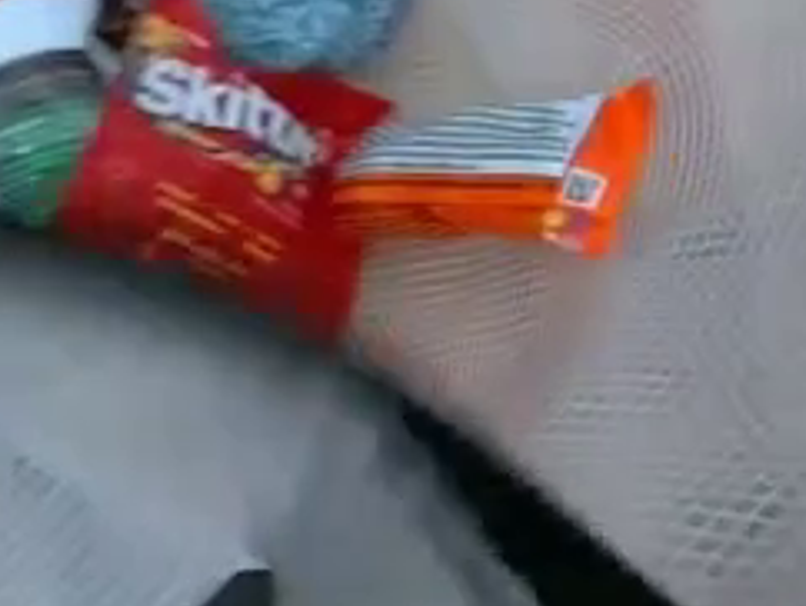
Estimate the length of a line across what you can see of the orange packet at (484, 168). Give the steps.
True span ≈ 6.7 cm
Endpoints: (344, 168), (647, 168)
Apparent span = 647 − 344 = 303 px
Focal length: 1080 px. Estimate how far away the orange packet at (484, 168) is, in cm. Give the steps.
Depth = focal length × true span ÷ apparent span = 1080 × 6.7 ÷ 303 = 23.9 cm
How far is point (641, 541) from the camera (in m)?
0.272
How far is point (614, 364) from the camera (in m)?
0.278
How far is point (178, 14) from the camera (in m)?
0.242
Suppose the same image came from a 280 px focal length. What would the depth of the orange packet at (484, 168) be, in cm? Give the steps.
Depth = focal length × true span ÷ apparent span = 280 × 6.7 ÷ 303 = 6.2 cm
